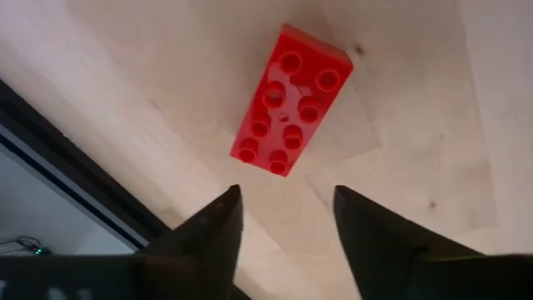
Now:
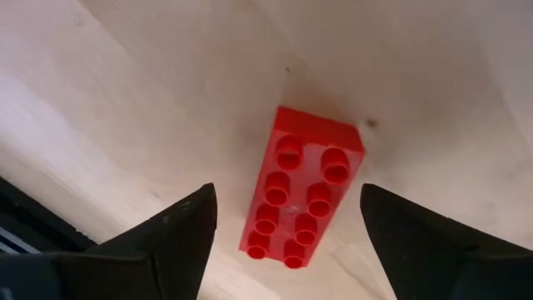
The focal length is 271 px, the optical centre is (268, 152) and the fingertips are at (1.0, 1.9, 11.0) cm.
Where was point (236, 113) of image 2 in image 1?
[242, 26]
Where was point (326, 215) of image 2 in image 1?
[313, 122]
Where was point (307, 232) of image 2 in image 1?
[295, 137]
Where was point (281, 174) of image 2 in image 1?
[280, 80]
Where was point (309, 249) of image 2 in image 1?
[293, 156]
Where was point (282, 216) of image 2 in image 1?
[274, 121]
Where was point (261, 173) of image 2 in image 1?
[259, 85]
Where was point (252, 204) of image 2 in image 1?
[247, 114]
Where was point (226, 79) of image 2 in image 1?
out of view
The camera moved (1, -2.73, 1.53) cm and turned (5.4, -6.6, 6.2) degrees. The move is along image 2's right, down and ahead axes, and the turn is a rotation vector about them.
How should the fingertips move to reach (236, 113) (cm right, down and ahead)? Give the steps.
Match in image 1: (242, 26)
Lens distortion: small
Without the rotation = (242, 26) rotated by (-5.4, 6.6, -6.2) degrees = (262, 58)
Disparity in y = 58 − 113 = -55 px
Pixels from centre = 58 − 152 = -94 px
Depth = (focal length × move down − pixels from centre × move ahead) ÷ disparity = (271 × (-2.73) − (-94) × 1.53) ÷ (-55) = (-739.83 − (-143.82)) ÷ (-55) = -596.01 ÷ (-55) = 10.8 cm
Right of the camera = (x − centre x) × depth ÷ focal length = (236 − 268) × 10.8 ÷ 271 = -1.3 cm
Down from the camera = (y − centre y) × depth ÷ focal length = (113 − 152) × 10.8 ÷ 271 = -1.6 cm
From the fingertips = (right, down, depth) − fingertips = (-1.3, -1.6, 10.8) − (1.0, 1.9, 11.0) = (-2.3, -3.5, -0.2) cm
Between the fingers? no
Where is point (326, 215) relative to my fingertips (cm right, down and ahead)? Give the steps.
Match in image 1: (313, 122)
Lens distortion: small
Without the rotation = (313, 122) rotated by (-5.4, 6.6, -6.2) degrees = (343, 141)
Disparity in y = 141 − 215 = -74 px
Pixels from centre = 141 − 152 = -11 px
Depth = (focal length × move down − pixels from centre × move ahead) ÷ disparity = (271 × (-2.73) − (-11) × 1.53) ÷ (-74) = (-739.83 − (-16.83)) ÷ (-74) = -723 ÷ (-74) = 9.8 cm
Right of the camera = (x − centre x) × depth ÷ focal length = (326 − 268) × 9.8 ÷ 271 = 2.1 cm
Down from the camera = (y − centre y) × depth ÷ focal length = (215 − 152) × 9.8 ÷ 271 = 2.3 cm
From the fingertips = (right, down, depth) − fingertips = (2.1, 2.3, 9.8) − (1.0, 1.9, 11.0) = (1.1, 0.4, -1.2) cm
Between the fingers? yes
